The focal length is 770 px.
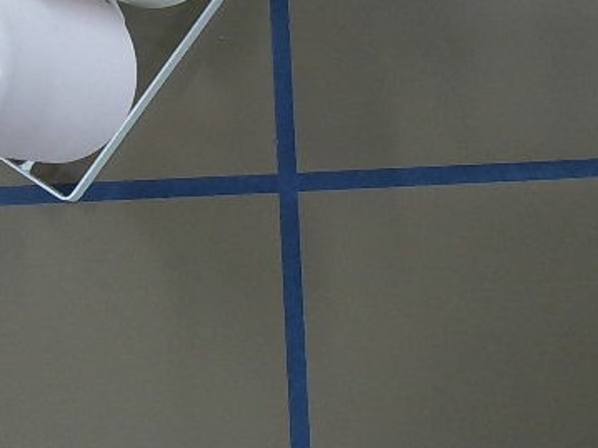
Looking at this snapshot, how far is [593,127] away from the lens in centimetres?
40.8

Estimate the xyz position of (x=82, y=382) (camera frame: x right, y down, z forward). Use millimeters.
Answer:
(-110, 80, 398)

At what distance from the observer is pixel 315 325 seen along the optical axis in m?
0.402

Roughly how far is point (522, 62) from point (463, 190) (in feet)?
0.248

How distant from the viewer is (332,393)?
40.1 centimetres

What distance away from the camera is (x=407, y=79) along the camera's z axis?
407 millimetres

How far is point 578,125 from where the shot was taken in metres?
0.408

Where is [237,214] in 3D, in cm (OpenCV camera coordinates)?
(-3.2, -0.5, 40.3)

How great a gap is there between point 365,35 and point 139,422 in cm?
23.2

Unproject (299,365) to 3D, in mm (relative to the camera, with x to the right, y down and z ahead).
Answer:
(0, 72, 401)

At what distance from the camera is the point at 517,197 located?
406mm

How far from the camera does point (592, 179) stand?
0.407 m

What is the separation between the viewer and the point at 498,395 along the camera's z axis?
40.3 cm

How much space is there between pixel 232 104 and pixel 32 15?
15.8cm

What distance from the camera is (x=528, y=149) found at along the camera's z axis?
0.407 metres

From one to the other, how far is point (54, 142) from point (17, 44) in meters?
0.047

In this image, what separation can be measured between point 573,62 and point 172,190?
0.223 meters

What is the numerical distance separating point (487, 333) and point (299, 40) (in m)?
0.182
